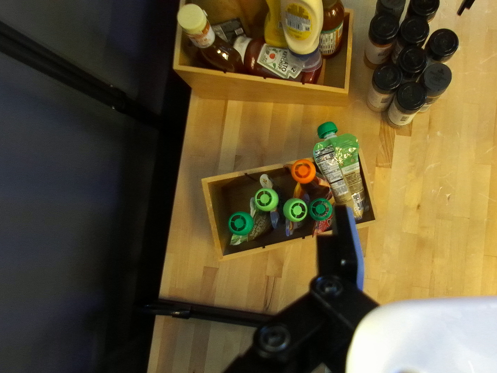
true width of the black-lidded jar @ (387,75) = 4.0 centimeters
spatial distance the condiment box @ (214,84) to the black-lidded jar @ (387,75) = 27.9 centimeters
the condiment box @ (214,84) z distance from camera = 60.1 centimeters
